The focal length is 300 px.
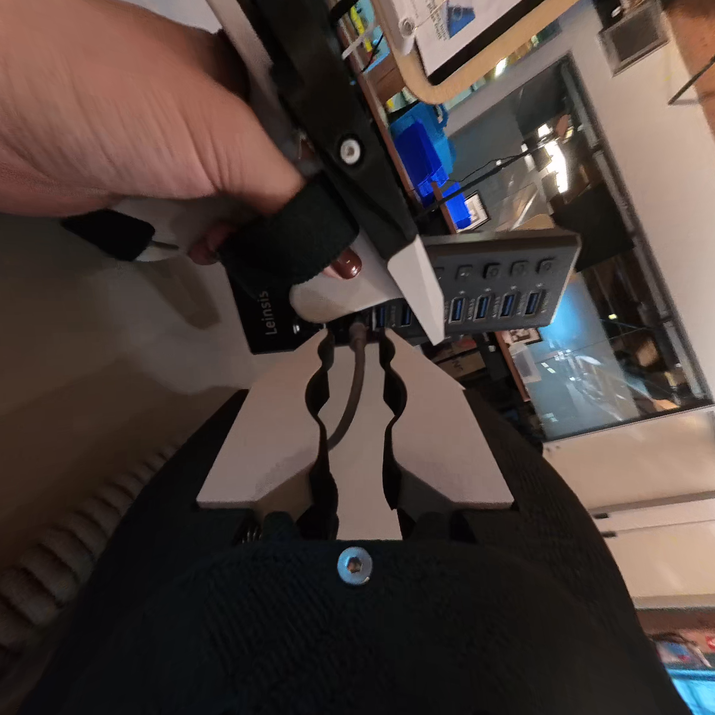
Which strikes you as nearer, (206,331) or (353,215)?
(353,215)

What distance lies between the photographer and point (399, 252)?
110 mm

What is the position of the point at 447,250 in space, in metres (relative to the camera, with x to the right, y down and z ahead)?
(0.042, -0.049, 0.139)

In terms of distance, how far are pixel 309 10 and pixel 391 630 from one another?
0.412 feet

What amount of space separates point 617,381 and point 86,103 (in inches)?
171.12

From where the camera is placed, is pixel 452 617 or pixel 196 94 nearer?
pixel 452 617

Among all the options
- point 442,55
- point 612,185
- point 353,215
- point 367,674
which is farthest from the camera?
point 612,185

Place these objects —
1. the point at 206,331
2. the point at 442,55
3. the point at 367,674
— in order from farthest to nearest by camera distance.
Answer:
the point at 442,55
the point at 206,331
the point at 367,674

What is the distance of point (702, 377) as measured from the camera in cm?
297.7

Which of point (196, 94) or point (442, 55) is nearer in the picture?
point (196, 94)

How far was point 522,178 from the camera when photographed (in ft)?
10.67

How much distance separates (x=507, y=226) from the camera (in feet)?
11.08

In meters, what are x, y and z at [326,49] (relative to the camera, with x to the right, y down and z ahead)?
(-0.008, -0.075, 0.073)

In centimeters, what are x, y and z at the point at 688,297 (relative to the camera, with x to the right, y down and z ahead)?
(318.9, -57.5, 288.8)

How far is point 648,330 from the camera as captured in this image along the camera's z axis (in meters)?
3.11

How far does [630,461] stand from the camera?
3353 mm

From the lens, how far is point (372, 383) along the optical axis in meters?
0.33

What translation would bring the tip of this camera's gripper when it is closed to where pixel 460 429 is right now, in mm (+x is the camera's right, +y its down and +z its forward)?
(28, 33, -73)

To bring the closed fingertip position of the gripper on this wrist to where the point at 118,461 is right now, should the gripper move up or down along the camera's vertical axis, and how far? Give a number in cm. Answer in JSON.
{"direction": "down", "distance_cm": 5.1}

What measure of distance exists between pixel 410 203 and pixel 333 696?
186.6 centimetres

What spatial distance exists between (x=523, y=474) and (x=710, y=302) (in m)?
4.34

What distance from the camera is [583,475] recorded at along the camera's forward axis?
11.652 feet

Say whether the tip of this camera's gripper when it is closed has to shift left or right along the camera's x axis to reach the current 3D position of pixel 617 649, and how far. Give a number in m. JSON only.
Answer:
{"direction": "right", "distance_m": 0.038}

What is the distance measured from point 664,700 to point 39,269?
0.19 m

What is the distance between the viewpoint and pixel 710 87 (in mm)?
2532

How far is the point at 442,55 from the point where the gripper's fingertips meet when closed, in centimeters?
35.6

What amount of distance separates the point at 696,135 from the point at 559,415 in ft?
9.39
